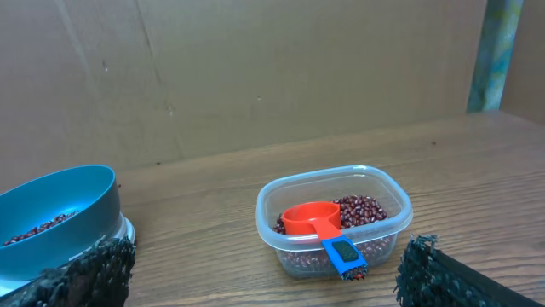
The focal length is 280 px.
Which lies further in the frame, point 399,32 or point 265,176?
point 399,32

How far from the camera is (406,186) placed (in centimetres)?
42.3

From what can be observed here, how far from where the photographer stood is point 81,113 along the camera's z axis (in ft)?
1.903

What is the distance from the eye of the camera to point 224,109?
23.43 inches

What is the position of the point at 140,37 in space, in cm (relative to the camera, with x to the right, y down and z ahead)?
(-24.7, -21.8, 52.4)

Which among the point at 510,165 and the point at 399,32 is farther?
the point at 399,32

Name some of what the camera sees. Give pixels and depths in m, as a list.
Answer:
- tub [381, 249]: 0.279 m

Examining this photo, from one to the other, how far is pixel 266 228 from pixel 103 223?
0.670 ft

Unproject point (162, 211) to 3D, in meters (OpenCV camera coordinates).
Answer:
(-0.179, 0.099, 0.457)

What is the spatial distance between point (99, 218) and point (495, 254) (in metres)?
0.441

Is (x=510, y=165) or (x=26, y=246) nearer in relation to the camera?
(x=26, y=246)

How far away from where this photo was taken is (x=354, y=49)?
0.557 meters

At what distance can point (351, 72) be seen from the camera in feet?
1.893

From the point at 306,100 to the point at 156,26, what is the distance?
0.327m

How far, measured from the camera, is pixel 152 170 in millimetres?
607

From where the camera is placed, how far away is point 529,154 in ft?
1.478

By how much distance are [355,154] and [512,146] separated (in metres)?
0.265

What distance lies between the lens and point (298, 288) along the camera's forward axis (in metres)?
0.292
